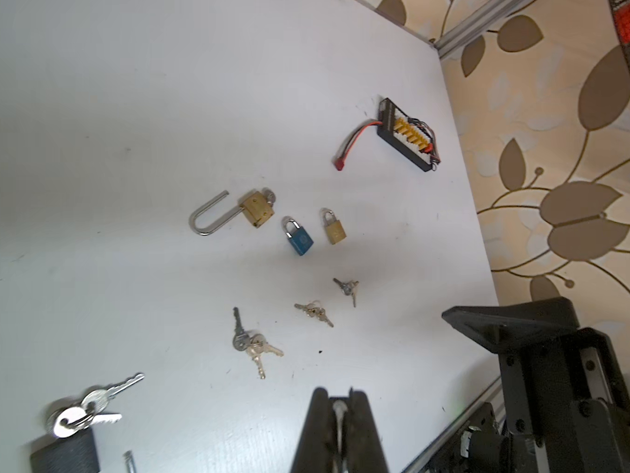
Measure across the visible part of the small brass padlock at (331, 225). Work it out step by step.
Actual size ≈ 4.7 cm
Opposite edges: (324, 207), (339, 241)
Apparent size = √((339 − 324)² + (241 − 207)²) = 37 px
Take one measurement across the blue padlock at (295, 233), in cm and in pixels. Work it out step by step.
Actual size ≈ 4.6 cm
Opposite edges: (284, 217), (307, 250)
Apparent size = √((307 − 284)² + (250 − 217)²) = 40 px
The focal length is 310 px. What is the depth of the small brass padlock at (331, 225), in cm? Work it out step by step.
Distance from the camera = focal length × actual size ÷ apparent size = 310 × 4.7 ÷ 37 = 39.4 cm
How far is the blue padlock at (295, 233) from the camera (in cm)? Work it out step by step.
Distance from the camera = focal length × actual size ÷ apparent size = 310 × 4.6 ÷ 40 = 35.6 cm
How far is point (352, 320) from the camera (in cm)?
40.6
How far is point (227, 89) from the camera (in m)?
0.357
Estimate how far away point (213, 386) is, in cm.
28.3
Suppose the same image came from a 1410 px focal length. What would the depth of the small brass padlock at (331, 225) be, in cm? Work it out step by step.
Distance from the camera = focal length × actual size ÷ apparent size = 1410 × 4.7 ÷ 37 = 179.1 cm
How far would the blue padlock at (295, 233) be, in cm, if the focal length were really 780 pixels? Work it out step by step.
Distance from the camera = focal length × actual size ÷ apparent size = 780 × 4.6 ÷ 40 = 89.7 cm
